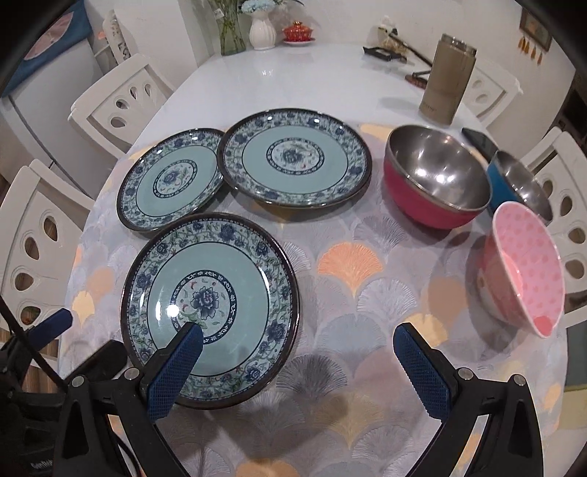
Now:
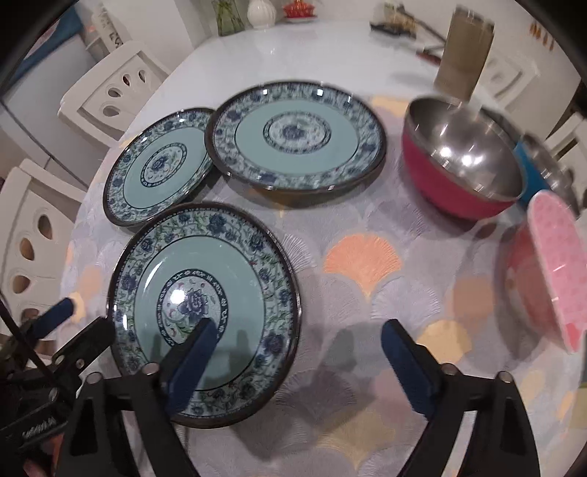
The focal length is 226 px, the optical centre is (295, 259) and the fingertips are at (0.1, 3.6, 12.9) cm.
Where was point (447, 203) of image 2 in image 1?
[421, 217]
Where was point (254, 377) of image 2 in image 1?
[258, 360]
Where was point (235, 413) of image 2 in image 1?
[241, 394]
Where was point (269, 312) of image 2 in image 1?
[272, 306]
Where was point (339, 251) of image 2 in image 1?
[330, 256]
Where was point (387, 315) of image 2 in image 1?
[370, 308]
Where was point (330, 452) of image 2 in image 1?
[325, 432]
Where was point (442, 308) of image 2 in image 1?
[418, 303]
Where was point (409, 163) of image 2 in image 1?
[389, 184]
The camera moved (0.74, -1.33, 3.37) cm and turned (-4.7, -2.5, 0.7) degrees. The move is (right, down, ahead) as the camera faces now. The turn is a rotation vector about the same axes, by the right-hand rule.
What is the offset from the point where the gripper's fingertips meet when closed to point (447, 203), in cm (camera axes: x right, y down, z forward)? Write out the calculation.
Match in image 1: (421, 217)
Lens distortion: too large to triangulate
Depth ≈ 13.6 cm
Right of the camera ≈ 11.3 cm
Down from the camera ≈ -4.1 cm
From the fingertips = (right, down, depth) - fingertips = (11.3, -4.1, 13.6) - (0.1, 3.6, 12.9) = (11.2, -7.7, 0.7) cm
If I closed now, would that point be between the fingertips? no
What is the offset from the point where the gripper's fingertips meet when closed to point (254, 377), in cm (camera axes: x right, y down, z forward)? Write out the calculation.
Match in image 1: (258, 360)
Lens distortion: large, but it mostly cancels out here
With the camera's turn undone = (258, 360) rotated by (4.7, 2.5, -0.7) degrees = (270, 338)
Disparity in y = 338 - 377 = -39 px
Pixels from centre = 338 - 259 = 79 px
Depth = (focal length · move down - pixels from centre · move ahead) / disparity = (226 · (-1.33) - 79 · 3.37) / (-39) = (-300.58 - 266.23) / (-39) = -566.81 / (-39) = 14.5 cm
Right of the camera ≈ -3.0 cm
Down from the camera ≈ 8.5 cm
From the fingertips = (right, down, depth) - fingertips = (-3.0, 8.5, 14.5) - (0.1, 3.6, 12.9) = (-3.1, 4.9, 1.6) cm
If I closed now, would that point be between the fingertips? no
